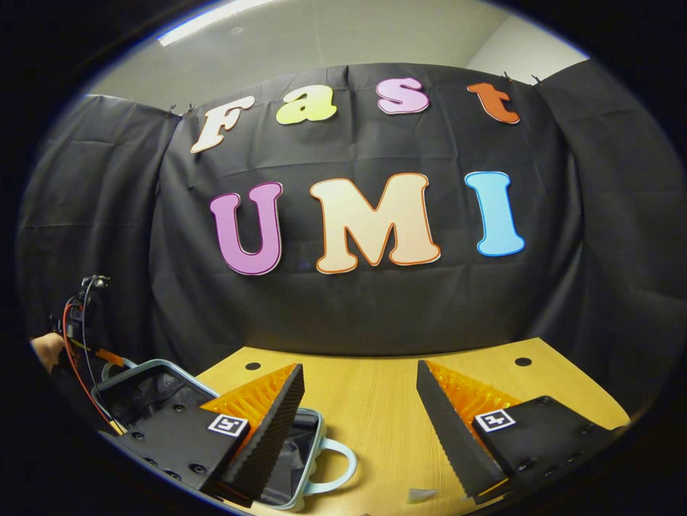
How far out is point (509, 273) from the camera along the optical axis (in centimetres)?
57.1

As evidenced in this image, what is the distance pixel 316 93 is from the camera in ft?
2.083

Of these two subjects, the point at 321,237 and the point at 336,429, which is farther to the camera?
the point at 321,237

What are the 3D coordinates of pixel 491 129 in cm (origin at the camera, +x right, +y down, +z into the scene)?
(50.3, -51.9, 55.3)

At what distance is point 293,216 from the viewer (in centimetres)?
64.9

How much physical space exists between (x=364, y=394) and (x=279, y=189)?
2.219 feet

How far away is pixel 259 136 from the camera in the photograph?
65.9 cm

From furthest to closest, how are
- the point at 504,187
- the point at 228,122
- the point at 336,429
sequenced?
the point at 228,122 → the point at 504,187 → the point at 336,429

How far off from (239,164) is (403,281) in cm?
68.6

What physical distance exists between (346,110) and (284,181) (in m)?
0.353

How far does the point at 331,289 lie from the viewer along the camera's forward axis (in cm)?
65.6

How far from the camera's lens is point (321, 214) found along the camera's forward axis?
2.102 ft

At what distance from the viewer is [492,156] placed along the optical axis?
1.851 ft

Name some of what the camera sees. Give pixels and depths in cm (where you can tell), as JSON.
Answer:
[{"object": "bare light-wood table", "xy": [374, 403], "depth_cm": 43.9}, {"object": "plain pale ceiling", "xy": [345, 34]}, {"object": "long strip light", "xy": [215, 16]}, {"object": "light painted wall", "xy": [511, 45]}]

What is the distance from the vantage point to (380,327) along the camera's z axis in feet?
2.119

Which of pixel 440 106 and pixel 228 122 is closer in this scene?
pixel 440 106

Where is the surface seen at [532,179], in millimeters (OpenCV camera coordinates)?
(631, -313, 533)

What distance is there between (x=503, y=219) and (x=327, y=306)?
62.1 cm
